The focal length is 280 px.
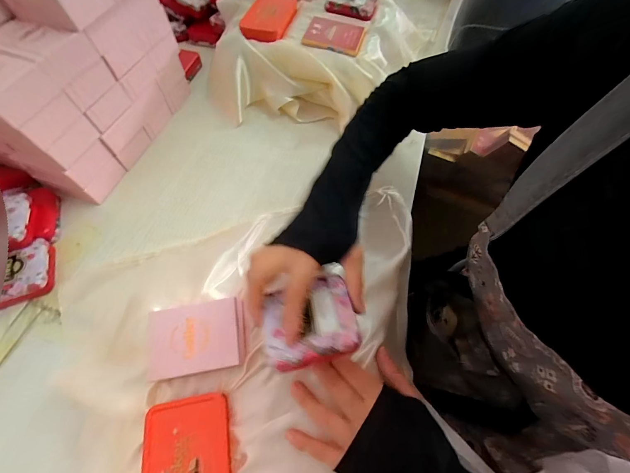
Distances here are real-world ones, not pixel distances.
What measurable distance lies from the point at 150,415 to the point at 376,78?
50.9 cm

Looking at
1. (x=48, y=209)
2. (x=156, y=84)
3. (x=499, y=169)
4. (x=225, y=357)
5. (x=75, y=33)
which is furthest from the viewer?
(x=499, y=169)

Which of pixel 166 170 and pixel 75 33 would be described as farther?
pixel 166 170

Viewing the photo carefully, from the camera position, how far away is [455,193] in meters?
0.787

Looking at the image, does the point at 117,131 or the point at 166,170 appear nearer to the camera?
the point at 117,131

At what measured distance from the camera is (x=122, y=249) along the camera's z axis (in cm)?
37.7

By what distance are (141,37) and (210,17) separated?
0.234m

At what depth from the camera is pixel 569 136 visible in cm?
20.2

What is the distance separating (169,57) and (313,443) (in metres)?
0.560

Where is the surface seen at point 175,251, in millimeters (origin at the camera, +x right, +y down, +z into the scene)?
(-187, 20, 382)

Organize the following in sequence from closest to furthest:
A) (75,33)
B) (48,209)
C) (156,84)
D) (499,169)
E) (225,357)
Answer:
(225,357) → (75,33) → (48,209) → (156,84) → (499,169)

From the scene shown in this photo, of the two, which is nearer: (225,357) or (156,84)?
(225,357)

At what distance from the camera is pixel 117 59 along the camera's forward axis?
0.377m

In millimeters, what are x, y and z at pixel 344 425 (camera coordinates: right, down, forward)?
(26, 166, 250)

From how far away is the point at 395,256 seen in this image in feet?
1.227

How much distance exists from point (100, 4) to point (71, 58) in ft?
0.245

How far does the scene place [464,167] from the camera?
70.5 centimetres

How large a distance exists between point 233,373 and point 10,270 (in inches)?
12.02

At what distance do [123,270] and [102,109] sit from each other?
21.5 centimetres

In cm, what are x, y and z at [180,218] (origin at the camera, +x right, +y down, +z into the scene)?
(-19.4, -2.7, 41.1)

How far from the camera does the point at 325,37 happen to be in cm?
47.3

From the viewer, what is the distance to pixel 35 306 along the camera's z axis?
0.347m

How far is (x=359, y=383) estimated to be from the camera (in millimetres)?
266
